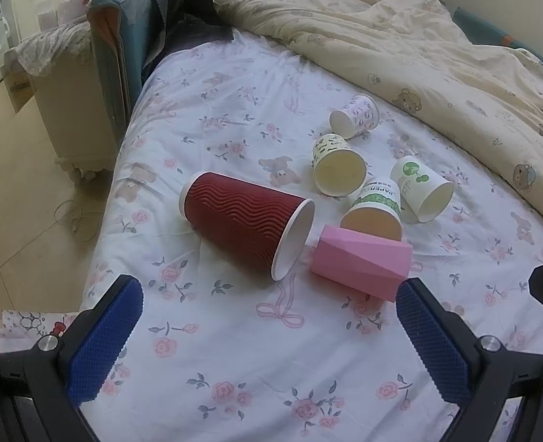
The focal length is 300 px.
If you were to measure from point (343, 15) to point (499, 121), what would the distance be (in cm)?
59.3

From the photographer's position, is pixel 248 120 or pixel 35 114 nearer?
pixel 248 120

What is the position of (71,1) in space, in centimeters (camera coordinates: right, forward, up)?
(-55.7, 51.1, 58.7)

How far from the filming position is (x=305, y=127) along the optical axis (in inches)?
19.53

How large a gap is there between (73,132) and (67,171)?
22.8 cm

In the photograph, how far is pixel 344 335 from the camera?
10.78 inches

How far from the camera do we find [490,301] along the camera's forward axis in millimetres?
302

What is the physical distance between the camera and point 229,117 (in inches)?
18.69

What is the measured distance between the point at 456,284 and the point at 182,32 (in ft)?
3.039

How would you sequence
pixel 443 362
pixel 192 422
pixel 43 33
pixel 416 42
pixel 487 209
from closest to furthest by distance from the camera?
pixel 443 362, pixel 192 422, pixel 487 209, pixel 43 33, pixel 416 42

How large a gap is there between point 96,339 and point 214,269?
230 millimetres

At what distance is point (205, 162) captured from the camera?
0.402 m

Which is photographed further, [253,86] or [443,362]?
[253,86]

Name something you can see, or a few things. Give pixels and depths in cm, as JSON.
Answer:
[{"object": "flowery sheet", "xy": [247, 391], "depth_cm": 22.3}]

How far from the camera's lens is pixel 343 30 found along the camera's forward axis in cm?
66.0

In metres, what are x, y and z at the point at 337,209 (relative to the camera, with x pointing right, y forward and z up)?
(0.086, 0.381, 0.014)

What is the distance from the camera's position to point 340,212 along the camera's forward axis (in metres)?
0.379

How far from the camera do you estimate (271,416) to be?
211 mm
